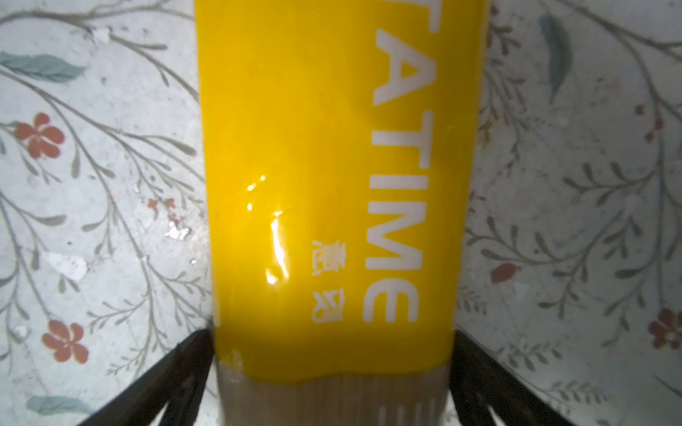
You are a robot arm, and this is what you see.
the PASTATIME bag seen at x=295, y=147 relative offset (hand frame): left by 1 centimeter, up by 7 centimeters, back by 0 centimeters
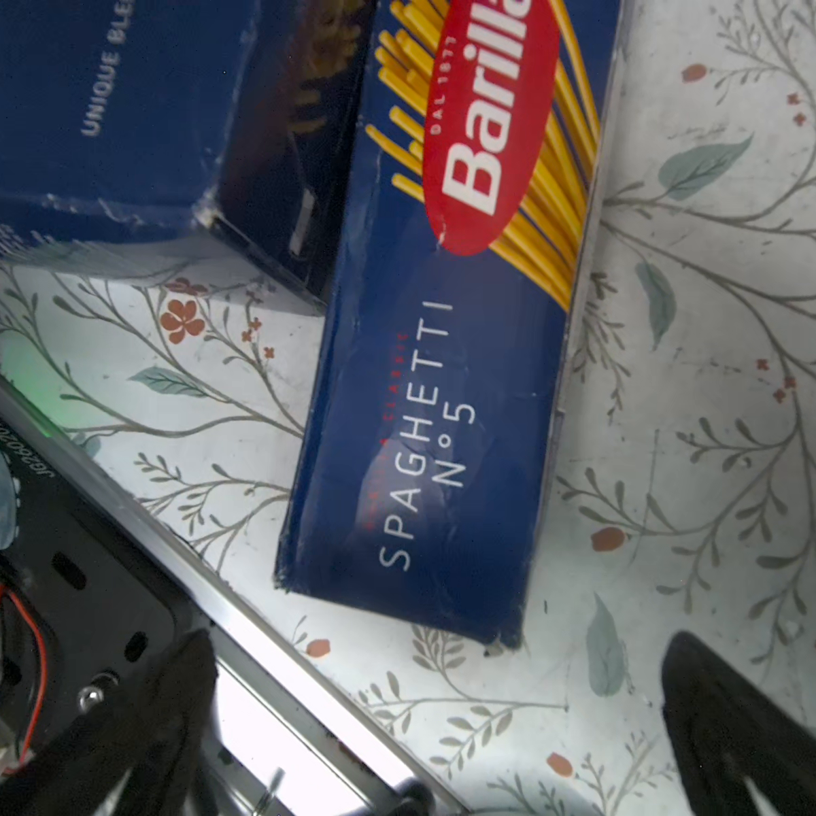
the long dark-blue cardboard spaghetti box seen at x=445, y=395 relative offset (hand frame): right by 0 centimeters, up by 3 centimeters, forward by 5 centimeters
